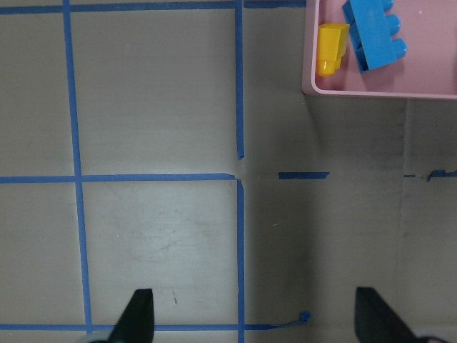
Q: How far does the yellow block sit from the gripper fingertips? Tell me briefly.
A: The Euclidean distance from the gripper fingertips to the yellow block is 0.339 meters.
